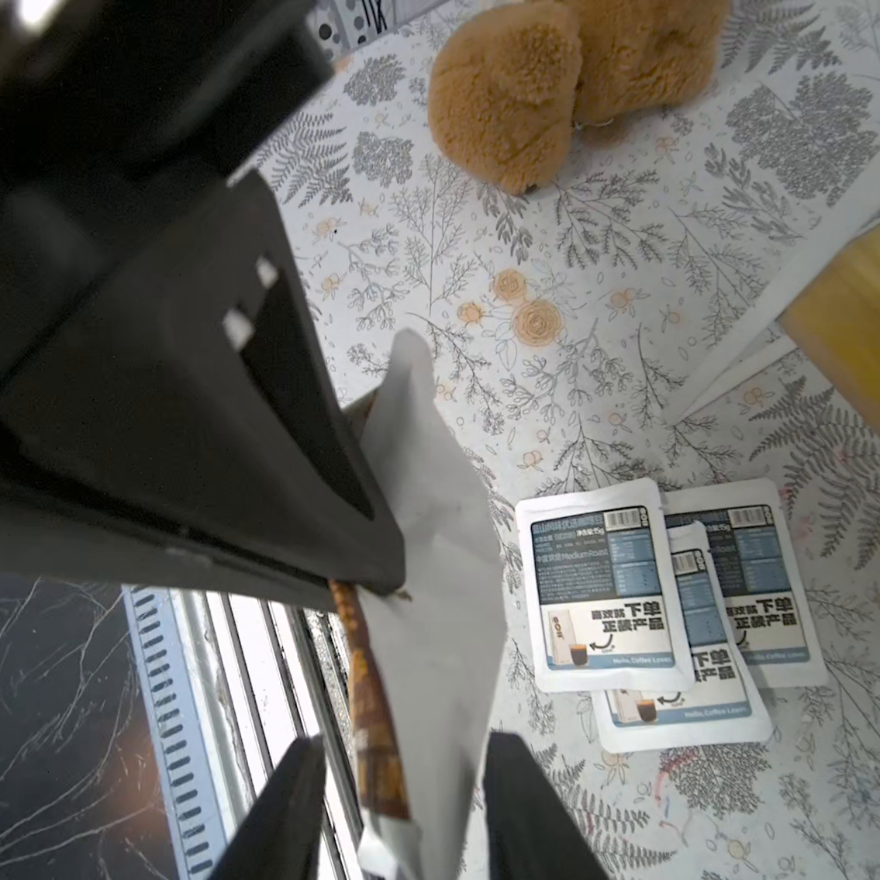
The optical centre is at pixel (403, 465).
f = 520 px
[request] so where's the brown plush bear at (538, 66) relative to the camera? x, y, z please, in cm, axes x right, y down, z forward.
[reply] (9.4, -26.0, 36.3)
[request] What would the camera-frame (x right, y down, z forward) coordinates of the white pouch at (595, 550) be, in cm, if you shifted the origin to the gripper's fingertips?
[reply] (12.8, 0.3, 25.6)
